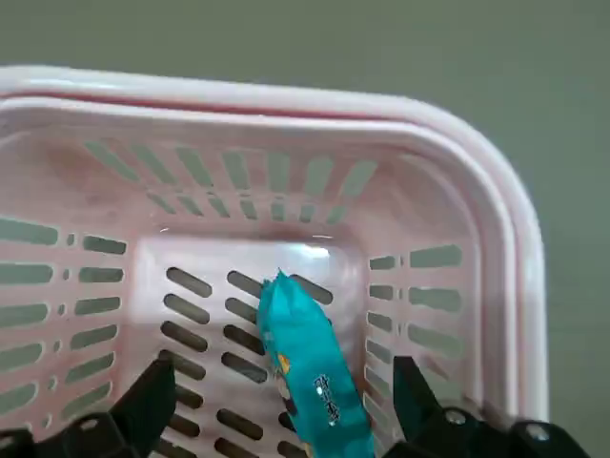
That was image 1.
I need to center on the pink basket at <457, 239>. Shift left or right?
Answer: right
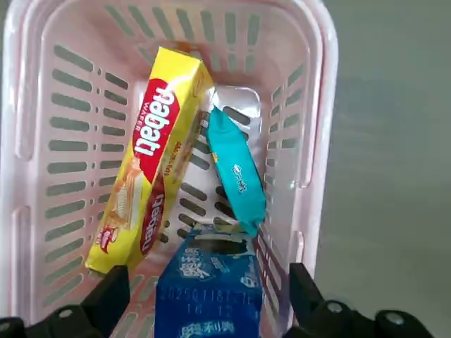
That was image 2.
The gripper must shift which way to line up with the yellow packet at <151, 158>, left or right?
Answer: left
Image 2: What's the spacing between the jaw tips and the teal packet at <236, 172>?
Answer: roughly 5.0 inches
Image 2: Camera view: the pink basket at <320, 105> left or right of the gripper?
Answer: right
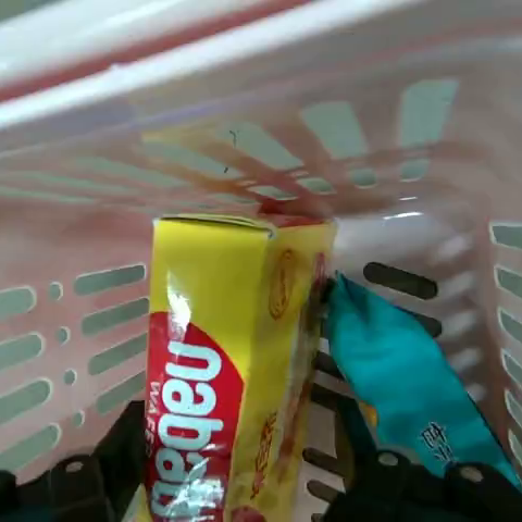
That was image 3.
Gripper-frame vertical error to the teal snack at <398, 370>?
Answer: up: 0.6 inches
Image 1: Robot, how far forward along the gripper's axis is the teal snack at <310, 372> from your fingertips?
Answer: roughly 1.8 inches
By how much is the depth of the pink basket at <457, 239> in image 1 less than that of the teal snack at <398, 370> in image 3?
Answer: 1.3 inches
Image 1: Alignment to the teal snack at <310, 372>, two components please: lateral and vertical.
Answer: right: 0.4 inches, then down: 1.2 inches
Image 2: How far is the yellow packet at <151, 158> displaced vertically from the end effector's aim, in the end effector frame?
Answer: up: 2.2 inches
